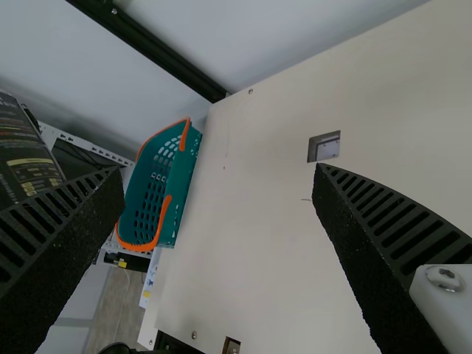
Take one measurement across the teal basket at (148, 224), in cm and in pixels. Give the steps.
Real size ~ 38.5 cm
Edge pixels: (141, 251), (173, 124)
Size in pixels = sqrt((173 - 141)**2 + (251 - 124)**2) = 131 px
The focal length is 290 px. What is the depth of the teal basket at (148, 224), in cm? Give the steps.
Distance from the camera = focal length * real size / size in pixels = 290 * 38.5 / 131 = 85.2 cm
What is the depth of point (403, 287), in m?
0.06
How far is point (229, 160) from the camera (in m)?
0.68
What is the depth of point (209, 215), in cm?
66.4
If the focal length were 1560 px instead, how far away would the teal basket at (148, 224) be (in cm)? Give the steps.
Distance from the camera = focal length * real size / size in pixels = 1560 * 38.5 / 131 = 458.5 cm
